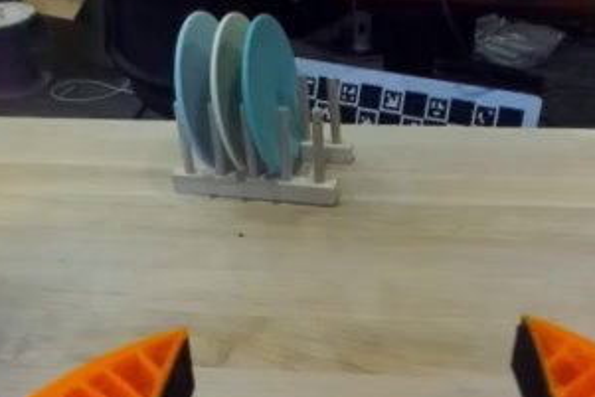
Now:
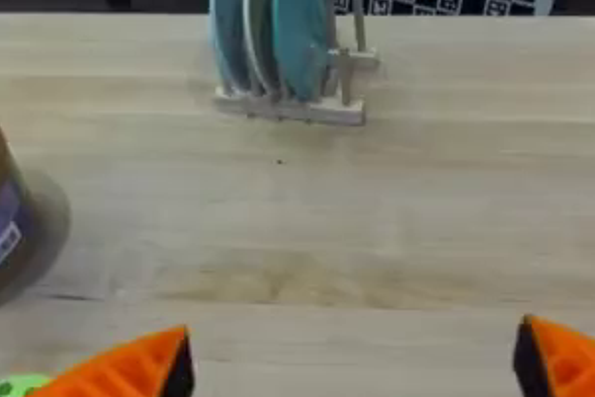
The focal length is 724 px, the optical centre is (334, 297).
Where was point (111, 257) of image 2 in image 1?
[27, 319]
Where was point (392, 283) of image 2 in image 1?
[370, 348]
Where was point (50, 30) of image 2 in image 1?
[7, 129]
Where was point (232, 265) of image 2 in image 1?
[174, 329]
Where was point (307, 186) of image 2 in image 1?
[271, 256]
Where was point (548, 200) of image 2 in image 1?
[548, 272]
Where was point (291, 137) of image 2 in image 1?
[256, 214]
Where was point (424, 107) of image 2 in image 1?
[402, 193]
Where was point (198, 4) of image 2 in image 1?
hidden
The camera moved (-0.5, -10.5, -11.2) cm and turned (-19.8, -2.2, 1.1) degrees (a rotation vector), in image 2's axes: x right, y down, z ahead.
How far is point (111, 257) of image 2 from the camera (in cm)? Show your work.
Match in image 1: (27, 319)
Lens distortion: small
Corrected for the turn = (27, 319) rotated by (19.8, 2.2, -1.1) degrees = (43, 69)
Parallax in y = 69 − 257 = -188 px
Pixels from centre = 69 − 297 = -228 px
Depth = (focal length × move down − pixels from centre × move ahead) ÷ parallax = (724 × (-10.5) − (-228) × (-11.2)) ÷ (-188) = (-7602 − 2553.6) ÷ (-188) = -10155.6 ÷ (-188) = 54.0 cm
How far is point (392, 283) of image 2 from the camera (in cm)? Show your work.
Match in image 1: (370, 348)
Lens distortion: small
Corrected for the turn = (370, 348) rotated by (19.8, 2.2, -1.1) degrees = (399, 91)
Parallax in y = 91 − 283 = -192 px
Pixels from centre = 91 − 297 = -206 px
Depth = (focal length × move down − pixels from centre × move ahead) ÷ parallax = (724 × (-10.5) − (-206) × (-11.2)) ÷ (-192) = (-7602 − 2307.2) ÷ (-192) = -9909.2 ÷ (-192) = 51.6 cm
